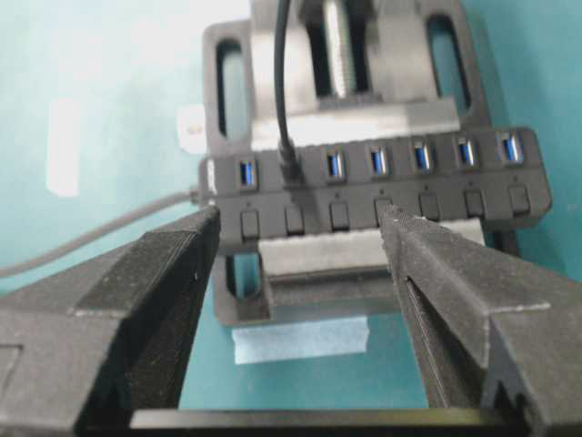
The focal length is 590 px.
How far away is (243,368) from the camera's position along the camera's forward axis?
30.4 centimetres

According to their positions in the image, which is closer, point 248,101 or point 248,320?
point 248,320

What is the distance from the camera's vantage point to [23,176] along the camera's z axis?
0.348 m

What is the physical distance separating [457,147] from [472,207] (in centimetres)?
3.0

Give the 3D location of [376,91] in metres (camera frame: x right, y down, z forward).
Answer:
(0.048, -0.073, 0.320)

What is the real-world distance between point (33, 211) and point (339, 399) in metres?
0.201

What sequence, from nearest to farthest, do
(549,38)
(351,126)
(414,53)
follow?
1. (351,126)
2. (414,53)
3. (549,38)

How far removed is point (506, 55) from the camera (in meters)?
0.356

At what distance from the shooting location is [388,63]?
326 millimetres

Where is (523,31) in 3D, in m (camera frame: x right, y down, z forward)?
(0.144, -0.119, 0.360)

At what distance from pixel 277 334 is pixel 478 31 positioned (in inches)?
8.71

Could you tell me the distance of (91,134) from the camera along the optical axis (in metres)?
0.354

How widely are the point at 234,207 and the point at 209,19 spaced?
16.3 cm

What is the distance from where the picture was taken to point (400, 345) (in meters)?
0.303

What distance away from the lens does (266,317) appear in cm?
30.2

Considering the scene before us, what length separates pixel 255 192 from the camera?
0.275 m

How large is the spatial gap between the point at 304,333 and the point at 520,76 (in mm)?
199

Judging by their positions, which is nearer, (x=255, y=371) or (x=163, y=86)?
(x=255, y=371)

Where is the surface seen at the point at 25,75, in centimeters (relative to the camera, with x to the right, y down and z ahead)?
(-16.5, -9.5, 37.1)

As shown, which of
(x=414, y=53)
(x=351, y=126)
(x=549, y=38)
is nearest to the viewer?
(x=351, y=126)

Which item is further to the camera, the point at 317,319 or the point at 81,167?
the point at 81,167

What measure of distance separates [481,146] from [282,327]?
134 mm

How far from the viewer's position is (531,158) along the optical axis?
0.274 metres
